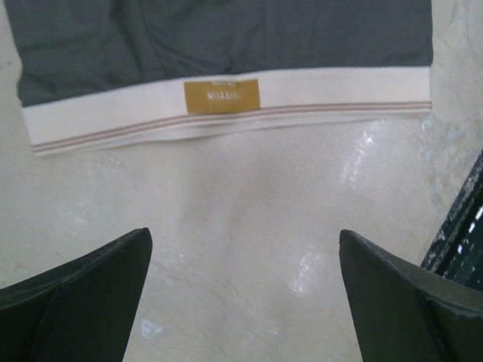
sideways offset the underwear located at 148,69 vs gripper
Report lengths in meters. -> The left/right displacement of the underwear located at 148,69 relative to the tool tip is 0.077 meters to the left.
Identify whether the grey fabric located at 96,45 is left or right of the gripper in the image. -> To center on the grey fabric located at 96,45, the arm must translate left.
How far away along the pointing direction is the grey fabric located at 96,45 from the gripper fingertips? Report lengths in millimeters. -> Only counting the approach direction, the grey fabric located at 96,45 is forward of the fingertip plane by 157 millimeters.
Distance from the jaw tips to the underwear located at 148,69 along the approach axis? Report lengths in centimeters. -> The forward offset of the underwear located at 148,69 from the gripper's fingertips along the approach axis is 14.6 centimeters.
